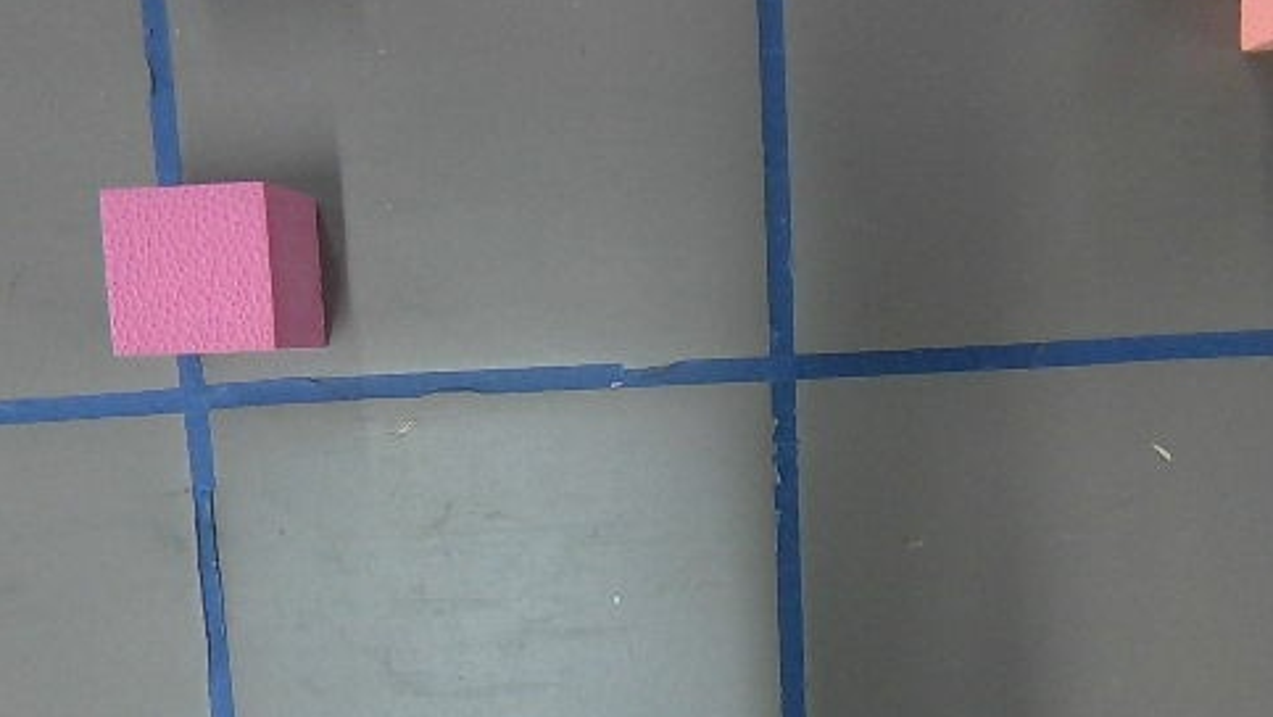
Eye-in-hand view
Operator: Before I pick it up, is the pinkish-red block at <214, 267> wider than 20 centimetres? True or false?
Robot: False
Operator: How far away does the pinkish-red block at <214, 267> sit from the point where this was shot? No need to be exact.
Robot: The camera is 44 centimetres from the pinkish-red block at <214, 267>.
